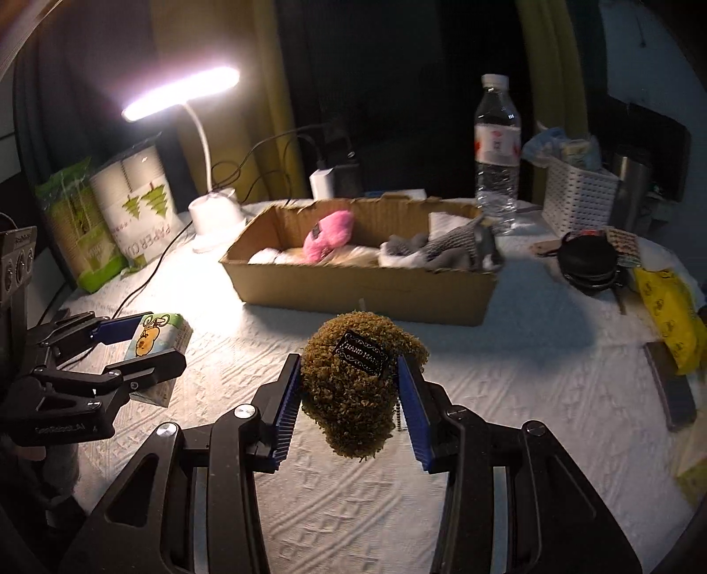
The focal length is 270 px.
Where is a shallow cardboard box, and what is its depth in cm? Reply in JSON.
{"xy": [450, 297], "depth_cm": 20.9}
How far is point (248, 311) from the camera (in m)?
0.29
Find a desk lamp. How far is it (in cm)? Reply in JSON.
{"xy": [217, 216], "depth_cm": 42.8}
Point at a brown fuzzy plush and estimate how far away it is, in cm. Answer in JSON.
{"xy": [352, 403], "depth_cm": 10.8}
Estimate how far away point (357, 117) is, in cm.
69.8
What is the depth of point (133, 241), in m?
0.38
